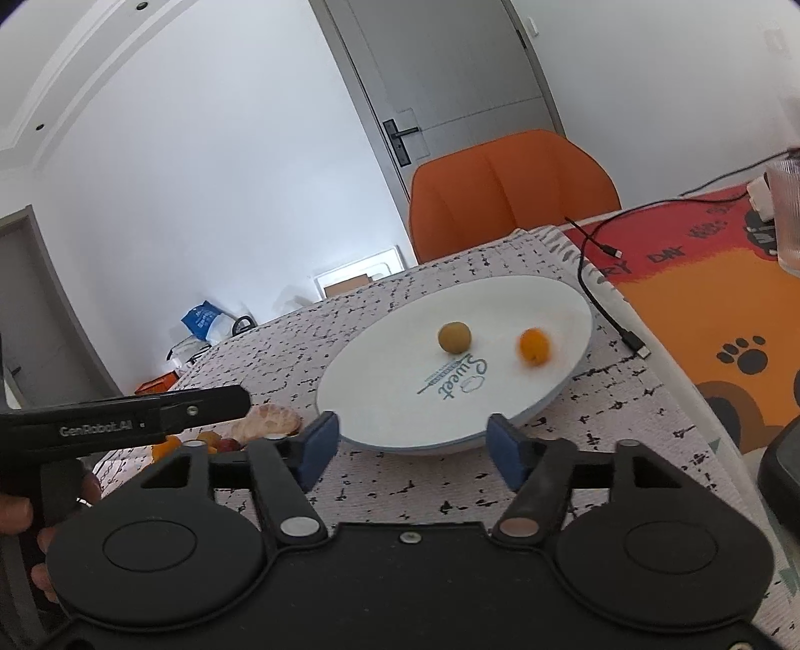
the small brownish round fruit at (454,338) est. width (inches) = 1.1
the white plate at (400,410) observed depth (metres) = 0.268
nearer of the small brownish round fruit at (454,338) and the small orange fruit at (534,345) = small orange fruit
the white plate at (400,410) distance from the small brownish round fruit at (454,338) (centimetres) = 7.4
